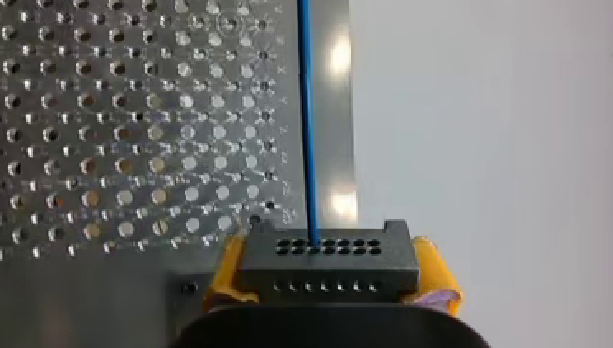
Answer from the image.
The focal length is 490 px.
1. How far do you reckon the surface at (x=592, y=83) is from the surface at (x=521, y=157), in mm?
88mm
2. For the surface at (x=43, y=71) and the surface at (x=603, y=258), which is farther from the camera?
the surface at (x=603, y=258)
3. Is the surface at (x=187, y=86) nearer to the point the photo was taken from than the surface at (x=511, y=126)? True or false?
true
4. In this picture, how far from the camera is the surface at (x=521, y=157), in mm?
380mm
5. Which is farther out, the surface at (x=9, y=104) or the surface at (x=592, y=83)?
the surface at (x=592, y=83)
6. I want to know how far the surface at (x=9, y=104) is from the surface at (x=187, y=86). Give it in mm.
104mm
